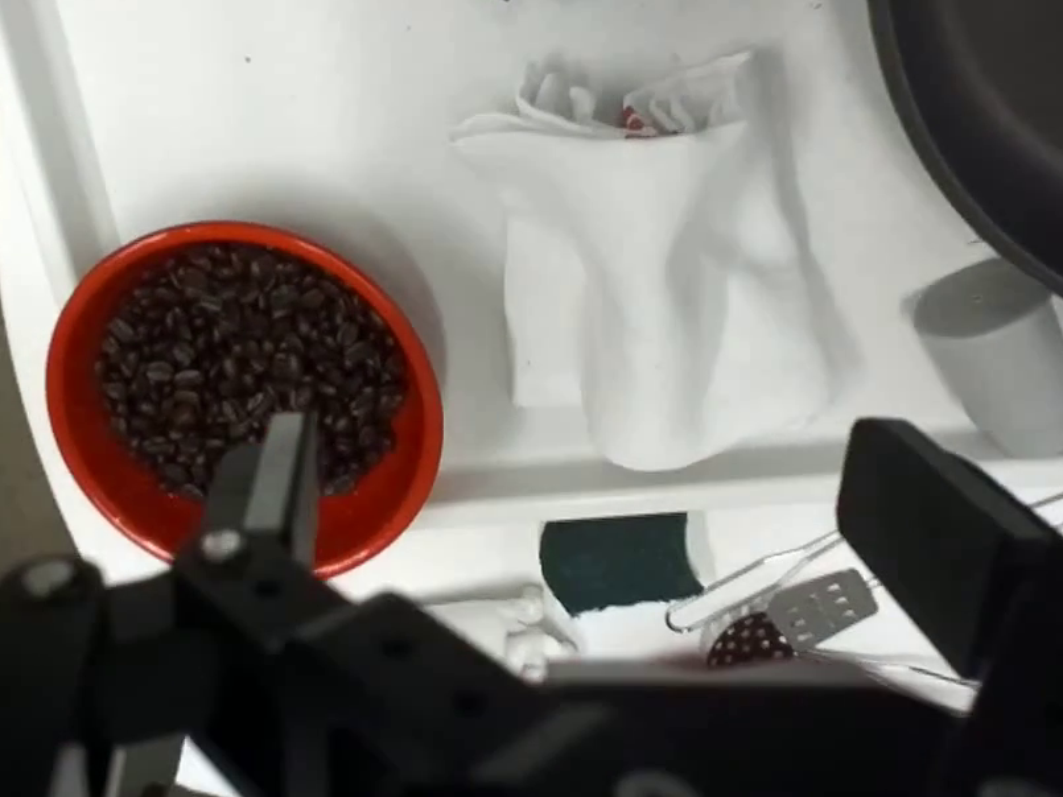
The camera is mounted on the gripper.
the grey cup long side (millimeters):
79
